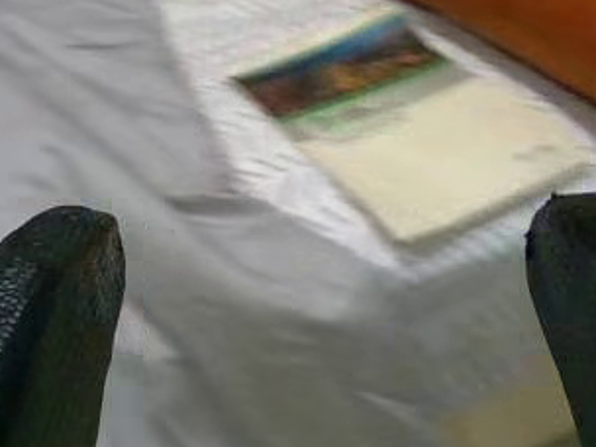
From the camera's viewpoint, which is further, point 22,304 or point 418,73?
point 418,73

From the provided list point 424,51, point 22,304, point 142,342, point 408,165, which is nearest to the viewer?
point 22,304

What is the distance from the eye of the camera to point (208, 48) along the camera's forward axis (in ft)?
2.654

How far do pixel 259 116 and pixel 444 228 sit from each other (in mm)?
202

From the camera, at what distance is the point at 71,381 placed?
0.078 metres

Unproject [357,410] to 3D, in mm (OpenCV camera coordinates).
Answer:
(40, 125, 544)

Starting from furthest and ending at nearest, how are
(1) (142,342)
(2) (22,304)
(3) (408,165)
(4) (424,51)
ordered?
(4) (424,51) → (3) (408,165) → (1) (142,342) → (2) (22,304)

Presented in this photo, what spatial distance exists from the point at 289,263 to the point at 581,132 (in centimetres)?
31.3

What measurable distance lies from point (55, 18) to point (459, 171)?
0.457 metres

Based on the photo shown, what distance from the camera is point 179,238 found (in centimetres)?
53.5

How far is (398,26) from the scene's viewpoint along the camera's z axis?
32.27 inches

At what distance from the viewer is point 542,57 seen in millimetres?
703

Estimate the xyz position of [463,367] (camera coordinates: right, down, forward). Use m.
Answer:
(0.137, 0.119, 0.670)

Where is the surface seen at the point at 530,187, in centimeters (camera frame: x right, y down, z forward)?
(18.6, -3.0, 63.6)

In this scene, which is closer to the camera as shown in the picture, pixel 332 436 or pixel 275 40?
pixel 332 436

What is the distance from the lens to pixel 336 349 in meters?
0.519

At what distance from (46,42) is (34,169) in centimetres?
26.9

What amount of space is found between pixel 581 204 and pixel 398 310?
519 millimetres

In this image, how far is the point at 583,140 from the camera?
68.3cm

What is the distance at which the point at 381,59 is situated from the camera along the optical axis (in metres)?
0.774

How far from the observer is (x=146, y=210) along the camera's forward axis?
54.5 centimetres
